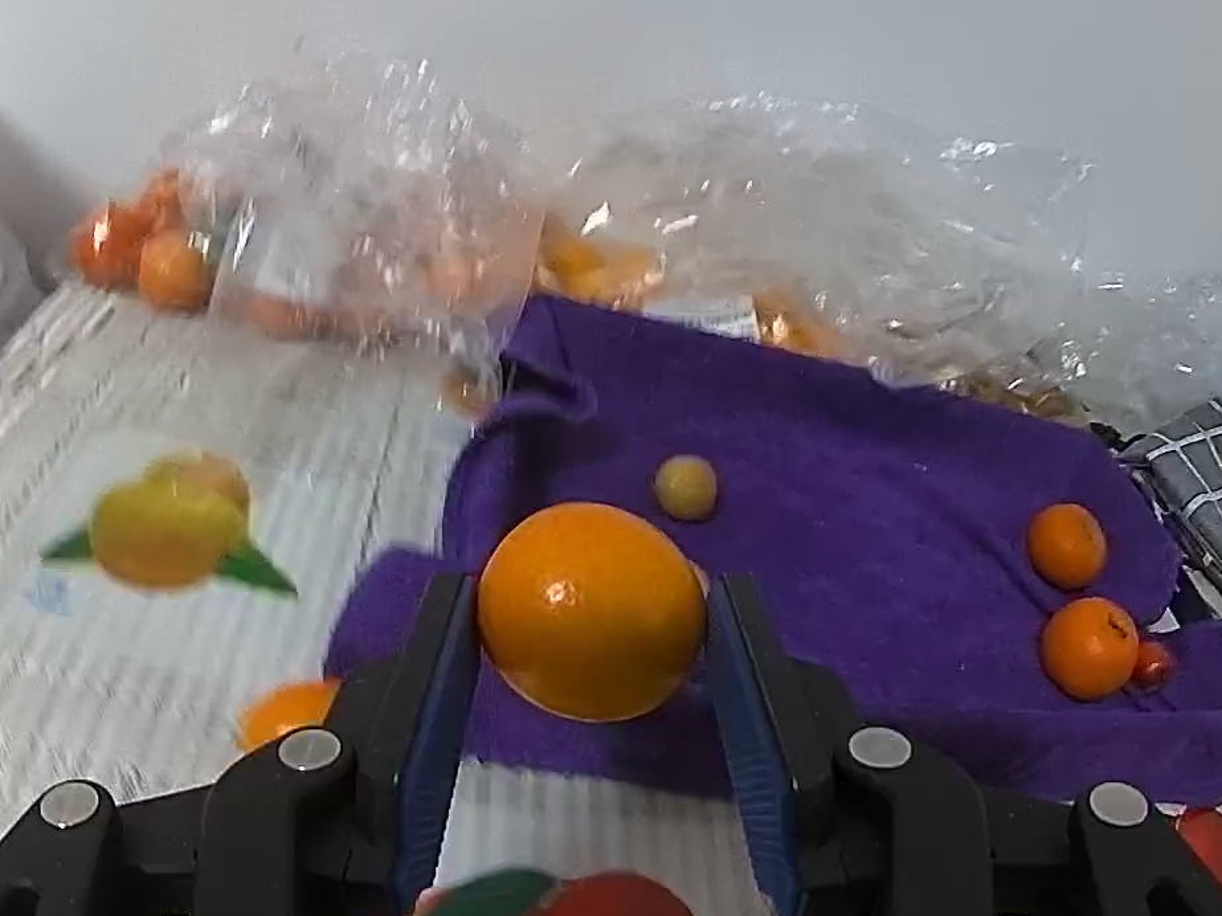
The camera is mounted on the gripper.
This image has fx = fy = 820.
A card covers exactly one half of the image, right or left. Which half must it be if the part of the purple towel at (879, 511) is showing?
Left
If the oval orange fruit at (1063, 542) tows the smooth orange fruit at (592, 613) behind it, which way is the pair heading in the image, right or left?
Right
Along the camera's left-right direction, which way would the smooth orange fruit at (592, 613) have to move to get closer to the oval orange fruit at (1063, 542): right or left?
Right
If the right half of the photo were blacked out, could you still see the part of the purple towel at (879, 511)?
No
